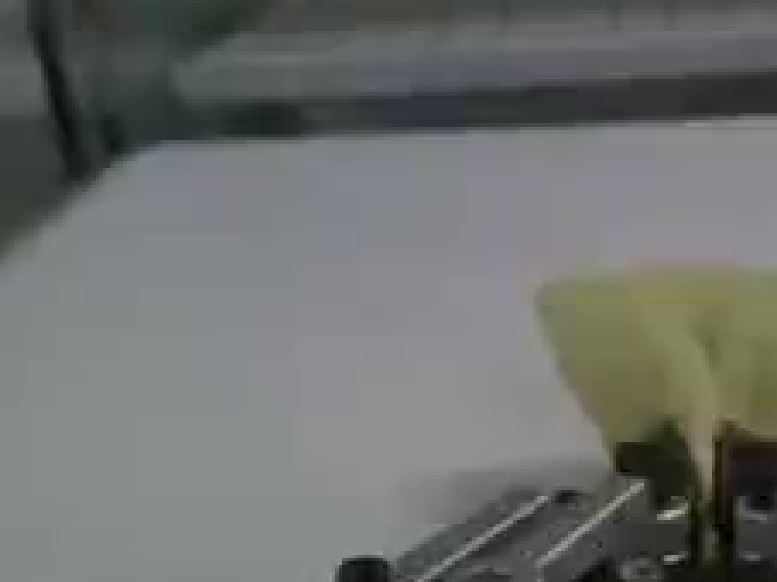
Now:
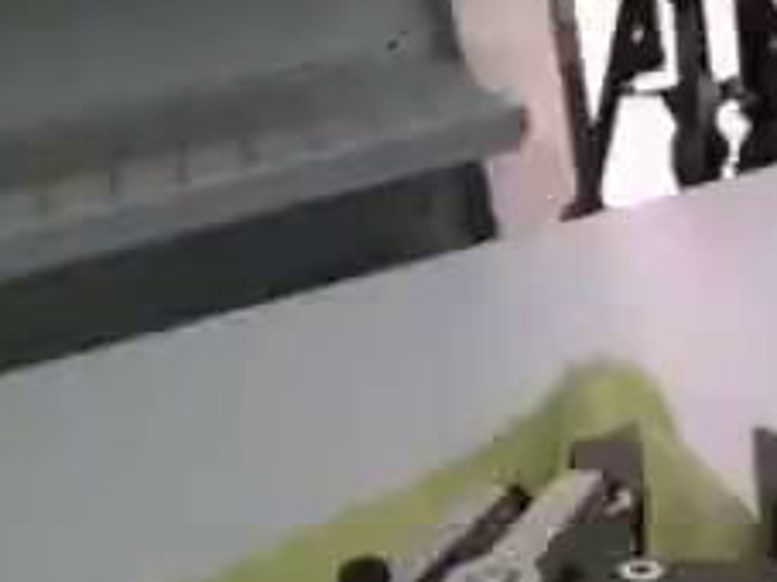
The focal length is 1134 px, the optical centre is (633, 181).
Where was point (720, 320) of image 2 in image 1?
out of view
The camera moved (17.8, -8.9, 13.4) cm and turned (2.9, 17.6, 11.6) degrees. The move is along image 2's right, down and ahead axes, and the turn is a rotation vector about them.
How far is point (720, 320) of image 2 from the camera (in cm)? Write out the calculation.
Match in image 1: out of view, so can't triangulate
Depth: about 43.8 cm
